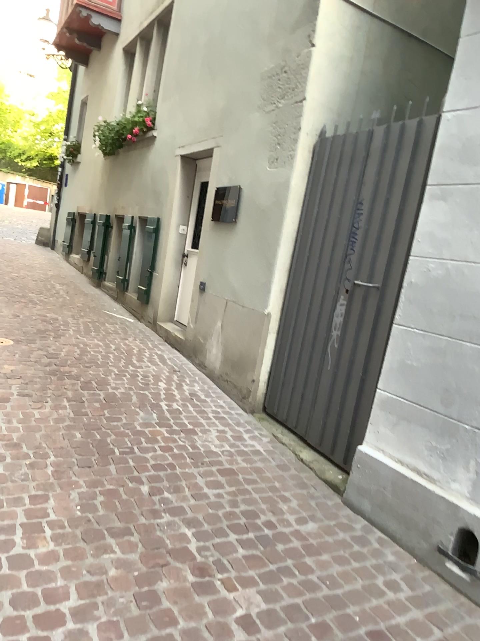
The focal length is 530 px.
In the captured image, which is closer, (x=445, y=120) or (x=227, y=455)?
(x=445, y=120)

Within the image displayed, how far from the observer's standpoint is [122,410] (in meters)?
3.53

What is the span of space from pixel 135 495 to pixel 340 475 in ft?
3.97

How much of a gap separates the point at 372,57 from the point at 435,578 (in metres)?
3.42

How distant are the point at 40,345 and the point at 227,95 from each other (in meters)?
2.81

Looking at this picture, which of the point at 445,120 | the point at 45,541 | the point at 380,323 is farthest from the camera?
the point at 380,323

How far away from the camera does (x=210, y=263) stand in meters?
4.88

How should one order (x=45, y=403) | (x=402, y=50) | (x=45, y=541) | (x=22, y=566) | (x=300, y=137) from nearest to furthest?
(x=22, y=566) → (x=45, y=541) → (x=45, y=403) → (x=300, y=137) → (x=402, y=50)

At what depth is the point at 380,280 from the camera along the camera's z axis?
9.90ft

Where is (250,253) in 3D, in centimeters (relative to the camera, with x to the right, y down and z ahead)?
(9, -48, 417)

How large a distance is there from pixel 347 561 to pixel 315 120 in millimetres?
2826

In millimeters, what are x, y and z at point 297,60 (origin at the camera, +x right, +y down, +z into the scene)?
(414, -1795, 3754)

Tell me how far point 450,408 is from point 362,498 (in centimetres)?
69

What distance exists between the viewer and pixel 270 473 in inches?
119

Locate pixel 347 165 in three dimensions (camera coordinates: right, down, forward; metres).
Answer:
(0.70, -0.95, 3.41)

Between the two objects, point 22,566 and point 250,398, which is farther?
point 250,398

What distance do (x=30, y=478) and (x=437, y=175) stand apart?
2.43 metres

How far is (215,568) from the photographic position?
6.93 ft

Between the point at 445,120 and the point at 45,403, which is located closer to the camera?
the point at 445,120

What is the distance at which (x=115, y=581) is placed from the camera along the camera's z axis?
1.93 m

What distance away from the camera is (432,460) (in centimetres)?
245

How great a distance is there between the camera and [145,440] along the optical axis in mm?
3139

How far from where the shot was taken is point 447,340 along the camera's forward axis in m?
2.45
